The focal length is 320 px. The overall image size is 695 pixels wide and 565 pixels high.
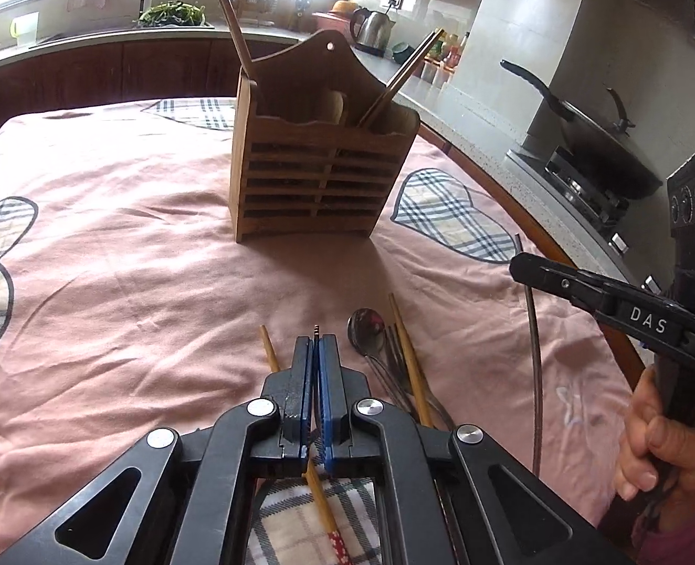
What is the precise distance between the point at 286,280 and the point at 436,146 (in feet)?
1.798

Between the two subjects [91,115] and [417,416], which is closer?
[417,416]

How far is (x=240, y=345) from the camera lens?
0.679 feet

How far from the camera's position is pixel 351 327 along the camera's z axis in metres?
0.235

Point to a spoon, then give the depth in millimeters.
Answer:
(368, 330), 237 millimeters

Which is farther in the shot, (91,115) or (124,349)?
(91,115)

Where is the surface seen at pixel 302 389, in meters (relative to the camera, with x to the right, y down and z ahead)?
(-0.012, 0.031, 0.089)

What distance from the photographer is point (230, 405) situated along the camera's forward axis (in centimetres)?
17.6

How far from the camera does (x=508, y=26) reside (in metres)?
0.645

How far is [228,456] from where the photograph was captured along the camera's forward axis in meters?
0.061

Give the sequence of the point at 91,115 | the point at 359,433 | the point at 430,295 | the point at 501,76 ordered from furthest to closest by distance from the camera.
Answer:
the point at 501,76 > the point at 91,115 > the point at 430,295 > the point at 359,433

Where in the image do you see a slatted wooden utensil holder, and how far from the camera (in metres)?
(322, 170), 0.250 metres

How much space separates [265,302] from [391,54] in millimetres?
1545

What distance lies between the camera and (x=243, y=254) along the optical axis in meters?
0.262

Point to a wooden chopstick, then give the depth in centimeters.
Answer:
(411,364), 23.0 centimeters

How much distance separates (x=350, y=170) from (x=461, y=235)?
0.649ft

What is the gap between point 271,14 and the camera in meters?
1.181

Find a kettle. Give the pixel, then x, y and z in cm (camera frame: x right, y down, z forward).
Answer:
(372, 31), at (15.1, -114.3, 115.9)

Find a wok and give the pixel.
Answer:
(590, 138)

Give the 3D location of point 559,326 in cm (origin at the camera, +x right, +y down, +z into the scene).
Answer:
(25.1, 5.5, 32.1)

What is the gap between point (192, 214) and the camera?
27.5 centimetres

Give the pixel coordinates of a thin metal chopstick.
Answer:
(535, 354)

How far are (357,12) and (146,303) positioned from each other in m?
1.581
